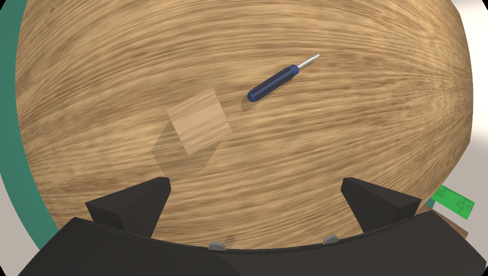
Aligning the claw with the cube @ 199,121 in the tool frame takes 4.4 cm to the left and 3.2 cm up.
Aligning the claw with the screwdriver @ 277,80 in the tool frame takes 2.3 cm to the right and 6.6 cm up.
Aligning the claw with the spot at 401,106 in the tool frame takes 27.0 cm to the right and 5.4 cm up.
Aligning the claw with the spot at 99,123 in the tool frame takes 18.4 cm to the left and 3.0 cm up.
